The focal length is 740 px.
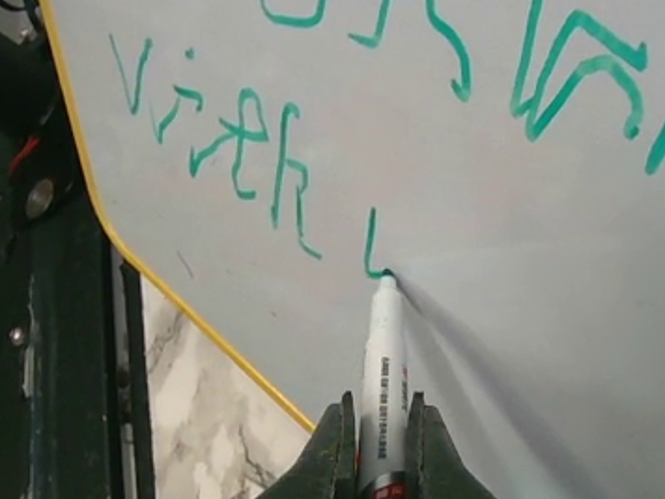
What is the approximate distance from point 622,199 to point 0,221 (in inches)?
21.35

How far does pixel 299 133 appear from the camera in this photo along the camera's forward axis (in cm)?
21.0

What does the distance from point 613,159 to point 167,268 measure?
0.24 m

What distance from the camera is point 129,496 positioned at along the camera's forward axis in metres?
0.40

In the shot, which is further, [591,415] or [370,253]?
[370,253]

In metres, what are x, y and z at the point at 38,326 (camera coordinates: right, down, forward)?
(-0.191, 0.051, 0.501)

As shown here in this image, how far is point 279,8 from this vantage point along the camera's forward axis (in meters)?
0.19

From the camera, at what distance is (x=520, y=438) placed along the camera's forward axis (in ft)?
0.61

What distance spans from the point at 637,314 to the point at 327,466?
0.07 m

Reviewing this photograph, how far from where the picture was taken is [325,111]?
0.644ft

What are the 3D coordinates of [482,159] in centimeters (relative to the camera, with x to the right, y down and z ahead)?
(3.3, -1.9, 15.9)

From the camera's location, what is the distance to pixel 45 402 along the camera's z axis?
0.47 metres

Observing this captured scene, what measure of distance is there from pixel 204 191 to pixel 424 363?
0.11 meters

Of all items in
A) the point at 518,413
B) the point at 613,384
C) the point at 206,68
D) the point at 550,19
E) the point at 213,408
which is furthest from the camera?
the point at 213,408

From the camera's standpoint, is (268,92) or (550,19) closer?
(550,19)

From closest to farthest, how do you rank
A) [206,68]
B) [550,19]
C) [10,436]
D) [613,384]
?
1. [550,19]
2. [613,384]
3. [206,68]
4. [10,436]

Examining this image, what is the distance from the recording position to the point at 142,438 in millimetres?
404

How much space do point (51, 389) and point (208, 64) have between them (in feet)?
1.01

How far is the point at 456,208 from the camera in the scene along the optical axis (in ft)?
0.56

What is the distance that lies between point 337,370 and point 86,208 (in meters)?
0.33

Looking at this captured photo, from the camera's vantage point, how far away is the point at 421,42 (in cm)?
16.0

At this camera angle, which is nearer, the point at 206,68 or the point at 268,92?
the point at 268,92

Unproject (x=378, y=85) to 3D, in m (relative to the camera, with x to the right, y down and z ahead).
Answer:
(0.011, -0.038, 0.176)
